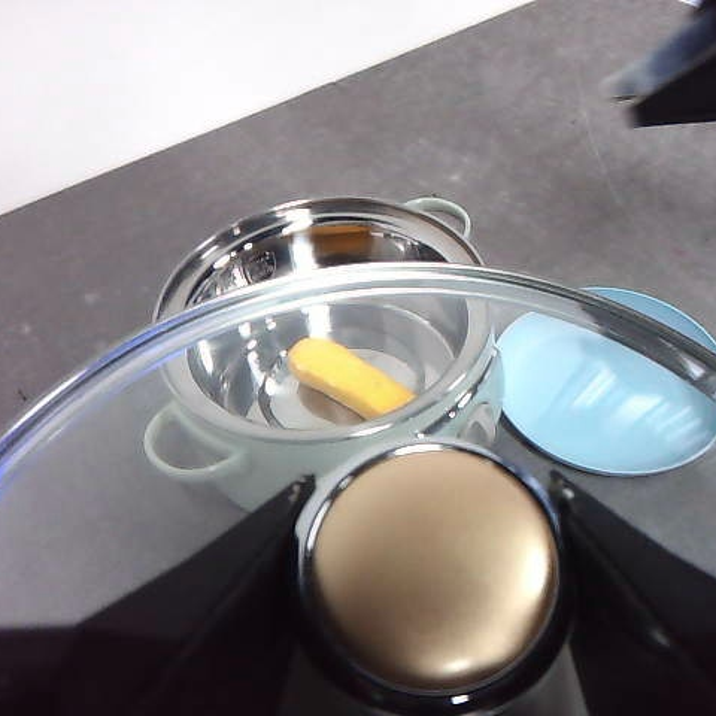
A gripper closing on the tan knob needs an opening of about 3.5 centimeters.
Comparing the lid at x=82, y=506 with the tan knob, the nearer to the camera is the tan knob.
